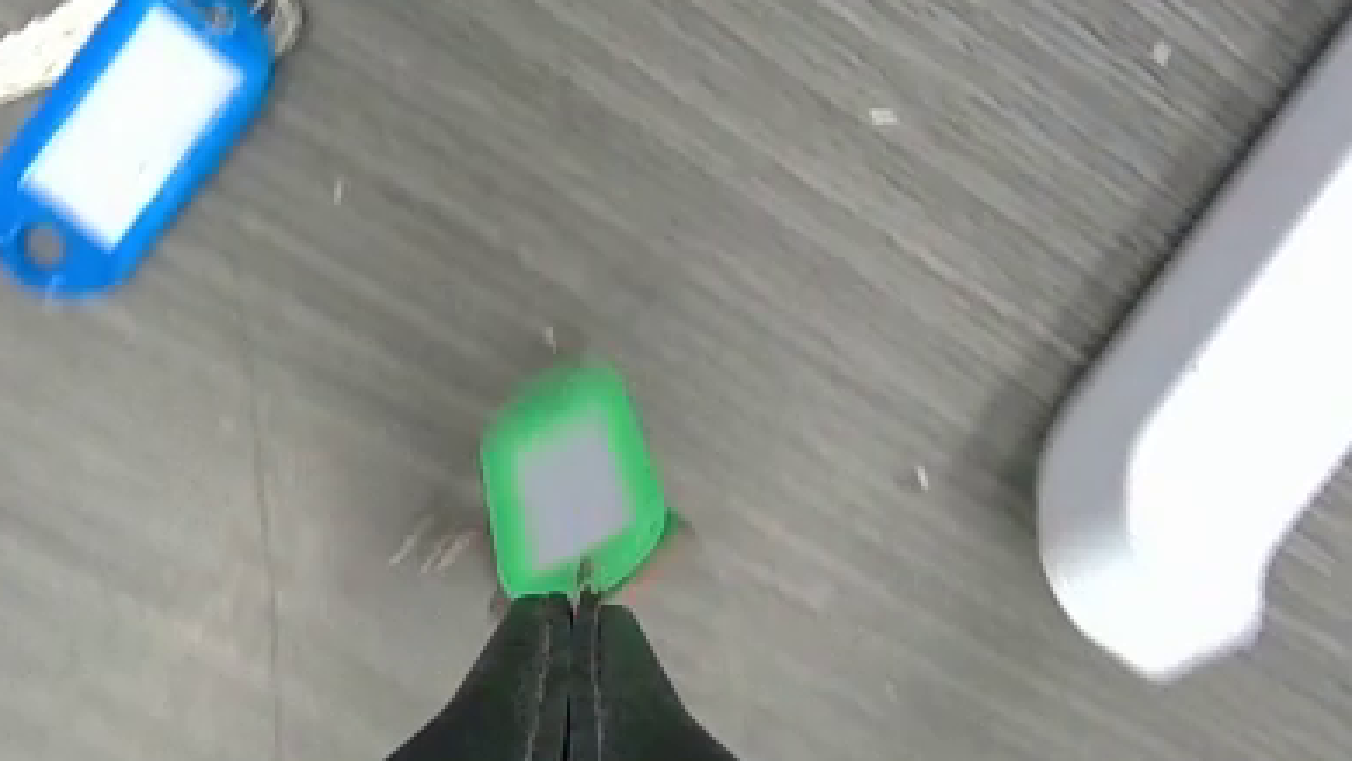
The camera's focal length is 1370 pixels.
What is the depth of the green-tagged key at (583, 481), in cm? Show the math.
Actual size ~ 2.3 cm
Edge pixels: (486, 495), (655, 471)
Size in pixels = sqrt((655 - 486)**2 + (495 - 471)**2) = 171 px
Distance = focal length * actual size / size in pixels = 1370 * 2.3 / 171 = 18.4 cm
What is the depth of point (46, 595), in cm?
19.7
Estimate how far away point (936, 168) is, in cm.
19.7
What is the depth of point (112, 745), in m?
0.204
